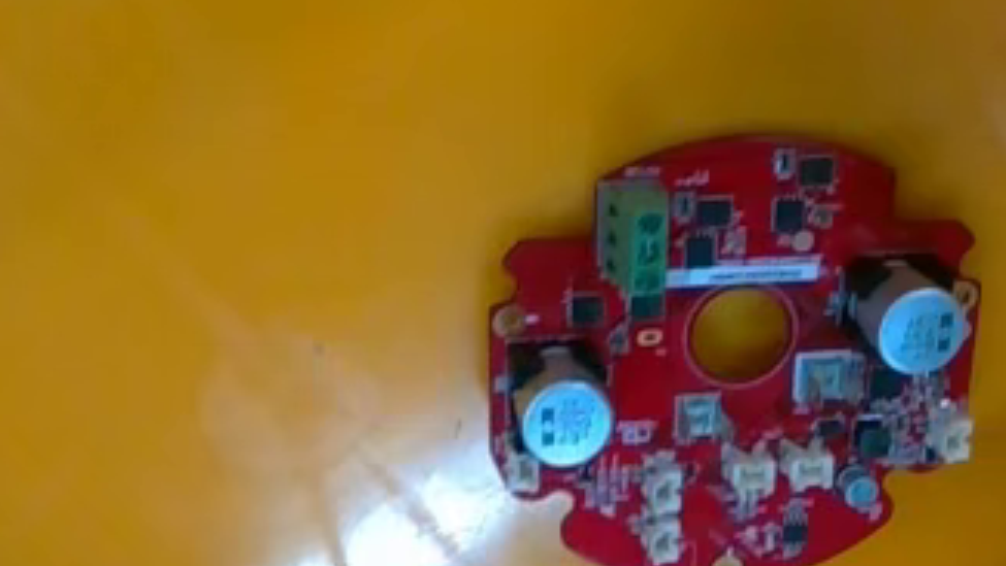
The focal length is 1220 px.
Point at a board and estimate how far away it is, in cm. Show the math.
Pixel: (738, 394)
Edges: (490, 360), (970, 360)
Size in pixels = 970 - 490 = 480 px
Physical size ≈ 9.0 cm
Depth = focal length × physical size / size in pixels = 1220 × 9.0 / 480 = 22.9 cm
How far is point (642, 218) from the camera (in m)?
0.21
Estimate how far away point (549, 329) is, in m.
0.22
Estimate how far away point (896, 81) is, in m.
0.21
